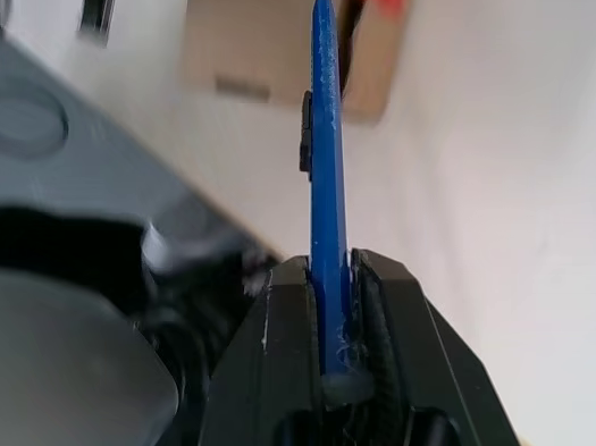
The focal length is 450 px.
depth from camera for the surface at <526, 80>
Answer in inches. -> Depth: 7.6 inches.
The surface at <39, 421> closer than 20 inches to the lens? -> Yes.
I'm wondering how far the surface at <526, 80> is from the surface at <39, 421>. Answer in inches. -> Best guess: 11.7 inches.
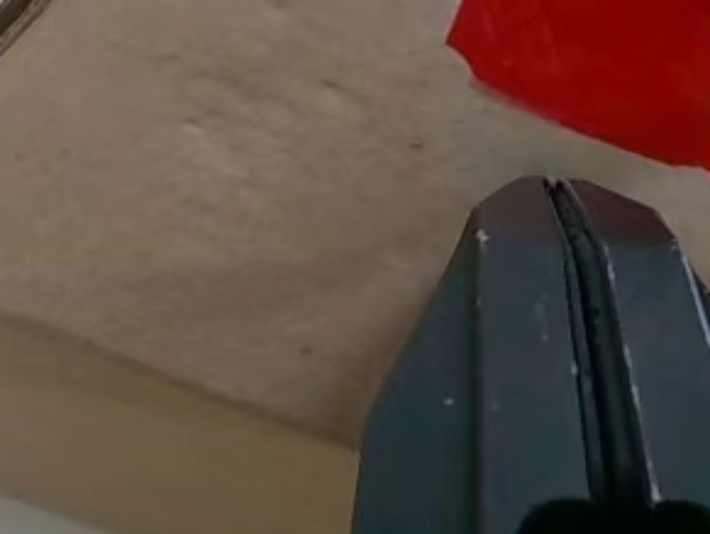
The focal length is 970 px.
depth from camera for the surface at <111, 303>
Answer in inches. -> Depth: 3.6 inches.
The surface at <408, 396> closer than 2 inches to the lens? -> No.
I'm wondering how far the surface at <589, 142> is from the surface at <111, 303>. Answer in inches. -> Best guess: 2.1 inches.
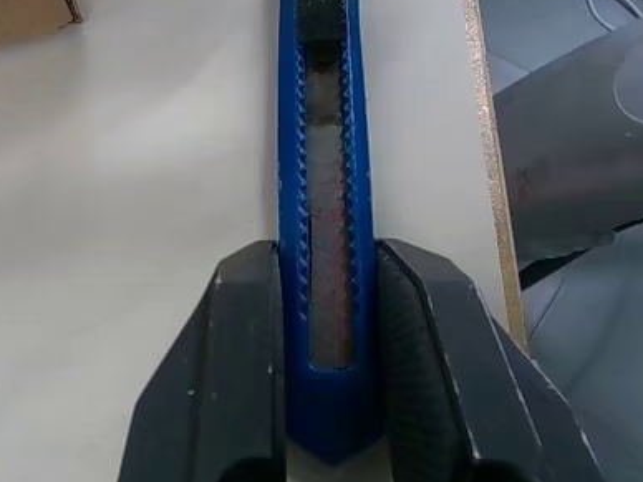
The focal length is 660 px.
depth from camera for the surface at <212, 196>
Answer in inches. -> Depth: 4.3 inches.
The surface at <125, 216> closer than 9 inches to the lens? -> Yes.
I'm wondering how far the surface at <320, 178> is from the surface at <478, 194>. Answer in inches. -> Best guess: 1.1 inches.
